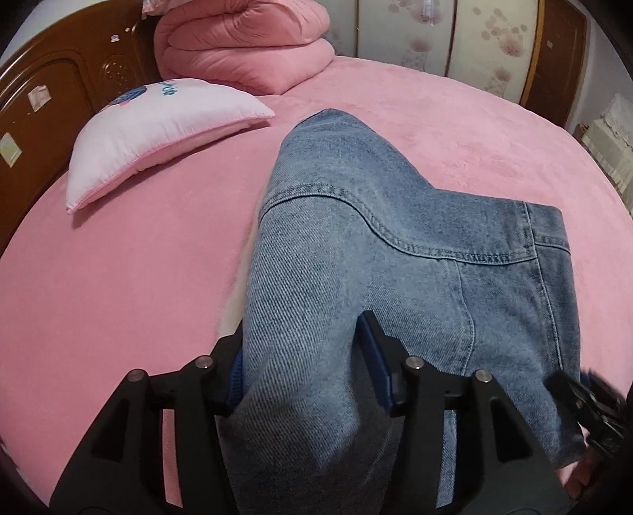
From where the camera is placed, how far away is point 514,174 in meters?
0.254

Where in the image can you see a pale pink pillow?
(158, 131)

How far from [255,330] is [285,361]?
16 millimetres

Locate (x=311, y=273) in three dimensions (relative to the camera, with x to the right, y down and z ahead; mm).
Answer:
(-1, 5, 98)

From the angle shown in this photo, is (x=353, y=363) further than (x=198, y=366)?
Yes

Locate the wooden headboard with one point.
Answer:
(52, 79)

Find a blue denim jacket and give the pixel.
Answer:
[395,253]

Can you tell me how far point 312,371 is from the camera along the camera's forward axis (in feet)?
0.260

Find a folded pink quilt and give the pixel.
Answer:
(245,43)

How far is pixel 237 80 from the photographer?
0.552m

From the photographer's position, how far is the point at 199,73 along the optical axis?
0.552m

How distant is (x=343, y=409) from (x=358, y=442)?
0.75 inches

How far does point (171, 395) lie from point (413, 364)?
0.253ft

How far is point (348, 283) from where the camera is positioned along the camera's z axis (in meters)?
0.108

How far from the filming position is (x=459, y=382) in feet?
0.204

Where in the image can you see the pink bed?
(118,277)

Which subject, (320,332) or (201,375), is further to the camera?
(320,332)

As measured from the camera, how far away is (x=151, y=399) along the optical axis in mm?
53

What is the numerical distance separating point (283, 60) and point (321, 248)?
0.736m

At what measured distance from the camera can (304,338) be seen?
0.084m

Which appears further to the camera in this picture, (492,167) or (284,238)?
(492,167)

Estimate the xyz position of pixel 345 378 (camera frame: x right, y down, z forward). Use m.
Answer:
(0.013, 0.047, 0.090)
